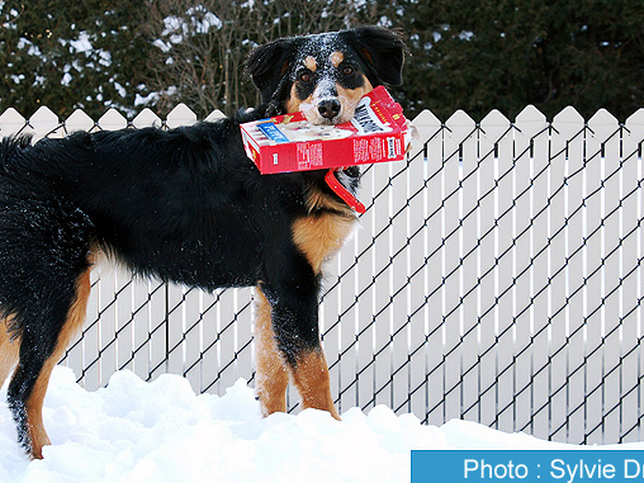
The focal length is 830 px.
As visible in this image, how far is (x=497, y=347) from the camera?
4.59 m

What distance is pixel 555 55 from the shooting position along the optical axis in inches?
505

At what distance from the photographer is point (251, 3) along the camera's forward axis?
10798 millimetres

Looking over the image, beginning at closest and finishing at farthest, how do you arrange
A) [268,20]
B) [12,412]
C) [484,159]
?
[12,412]
[484,159]
[268,20]

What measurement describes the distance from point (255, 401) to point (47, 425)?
864 mm

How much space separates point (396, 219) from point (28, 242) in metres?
2.25

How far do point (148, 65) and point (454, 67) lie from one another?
14.6 ft

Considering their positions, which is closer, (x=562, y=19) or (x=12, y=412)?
(x=12, y=412)

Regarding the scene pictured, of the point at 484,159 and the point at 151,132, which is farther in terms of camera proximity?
the point at 484,159

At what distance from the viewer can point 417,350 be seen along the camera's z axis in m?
4.58

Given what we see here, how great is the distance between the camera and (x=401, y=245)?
4594 millimetres

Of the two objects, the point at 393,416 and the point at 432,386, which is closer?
the point at 393,416

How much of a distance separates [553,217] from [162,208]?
7.93ft

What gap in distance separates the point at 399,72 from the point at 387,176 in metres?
1.52

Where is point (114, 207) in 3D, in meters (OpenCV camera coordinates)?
(-0.75, -0.12, 2.97)

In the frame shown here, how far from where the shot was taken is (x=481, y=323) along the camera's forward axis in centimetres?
457

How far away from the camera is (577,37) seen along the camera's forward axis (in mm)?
13056

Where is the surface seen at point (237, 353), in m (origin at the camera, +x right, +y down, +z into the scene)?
(-0.47, 0.62, 4.57)

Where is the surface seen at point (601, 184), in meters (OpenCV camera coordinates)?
(1.49, -0.31, 4.50)

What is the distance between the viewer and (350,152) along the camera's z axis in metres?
2.67

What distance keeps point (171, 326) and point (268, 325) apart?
5.17ft

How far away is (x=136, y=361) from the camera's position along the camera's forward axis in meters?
4.63

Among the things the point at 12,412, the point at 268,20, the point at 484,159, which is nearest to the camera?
the point at 12,412
